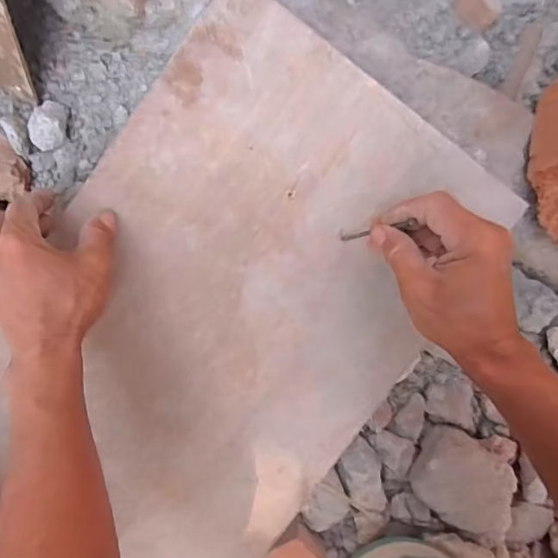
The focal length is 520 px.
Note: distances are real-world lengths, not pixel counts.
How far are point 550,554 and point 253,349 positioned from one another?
1.148 feet

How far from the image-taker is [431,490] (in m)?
0.457

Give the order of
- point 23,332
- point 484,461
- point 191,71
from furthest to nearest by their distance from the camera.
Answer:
point 484,461 > point 191,71 > point 23,332

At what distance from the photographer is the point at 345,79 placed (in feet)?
1.366

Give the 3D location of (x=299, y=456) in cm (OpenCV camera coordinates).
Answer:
(1.7, 15.1, 43.6)

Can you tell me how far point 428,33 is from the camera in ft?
1.587

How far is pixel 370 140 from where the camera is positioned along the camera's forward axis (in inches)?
16.70

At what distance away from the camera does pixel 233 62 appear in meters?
0.401

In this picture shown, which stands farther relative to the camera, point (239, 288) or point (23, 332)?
point (239, 288)

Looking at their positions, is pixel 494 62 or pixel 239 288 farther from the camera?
pixel 494 62

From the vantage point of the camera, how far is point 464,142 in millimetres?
452

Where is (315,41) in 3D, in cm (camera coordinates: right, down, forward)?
(2.7, -18.3, 41.0)

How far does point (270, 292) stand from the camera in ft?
1.382

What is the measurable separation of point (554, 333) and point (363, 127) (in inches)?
9.90

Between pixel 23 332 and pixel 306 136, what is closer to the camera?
pixel 23 332

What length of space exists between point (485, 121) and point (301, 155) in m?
0.164

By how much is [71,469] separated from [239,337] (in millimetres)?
174

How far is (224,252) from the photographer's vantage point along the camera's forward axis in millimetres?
416

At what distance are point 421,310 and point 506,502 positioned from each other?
0.766 ft

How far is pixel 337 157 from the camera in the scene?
42.2 cm

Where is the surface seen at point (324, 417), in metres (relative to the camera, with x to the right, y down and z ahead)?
(0.038, 0.118, 0.438)

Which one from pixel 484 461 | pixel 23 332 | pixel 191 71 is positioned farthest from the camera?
pixel 484 461

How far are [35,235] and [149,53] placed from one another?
190mm
